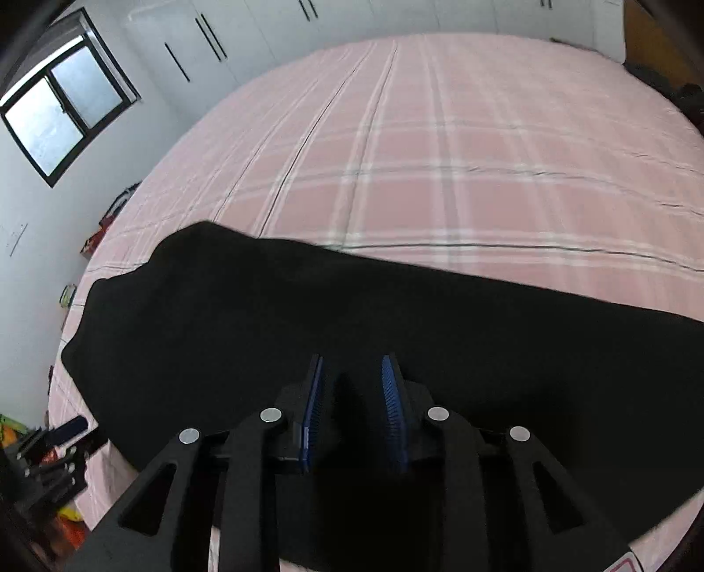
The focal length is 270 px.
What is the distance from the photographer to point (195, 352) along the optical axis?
139mm

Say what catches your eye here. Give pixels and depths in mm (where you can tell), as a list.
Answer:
- window (61, 115)
- pants (263, 317): 138 mm

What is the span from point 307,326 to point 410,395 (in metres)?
0.063

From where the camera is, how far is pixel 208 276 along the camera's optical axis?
166 mm

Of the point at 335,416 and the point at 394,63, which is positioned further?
the point at 394,63

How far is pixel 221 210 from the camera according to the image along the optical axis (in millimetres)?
207

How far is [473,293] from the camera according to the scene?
4.37 inches

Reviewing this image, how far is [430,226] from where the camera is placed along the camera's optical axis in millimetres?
136

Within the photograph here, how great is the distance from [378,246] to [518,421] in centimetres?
10.4

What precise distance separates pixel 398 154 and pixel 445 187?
0.052m

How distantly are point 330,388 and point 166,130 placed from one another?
294.8cm

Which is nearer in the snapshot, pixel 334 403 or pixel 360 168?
pixel 334 403

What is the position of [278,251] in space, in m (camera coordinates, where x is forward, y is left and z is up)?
(0.155, 0.044, 0.026)

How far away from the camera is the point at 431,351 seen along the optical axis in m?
0.107

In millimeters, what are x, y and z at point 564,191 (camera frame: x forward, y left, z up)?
(122, -129, 64)

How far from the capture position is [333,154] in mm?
199

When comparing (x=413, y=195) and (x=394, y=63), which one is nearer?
(x=413, y=195)

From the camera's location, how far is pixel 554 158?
138 millimetres
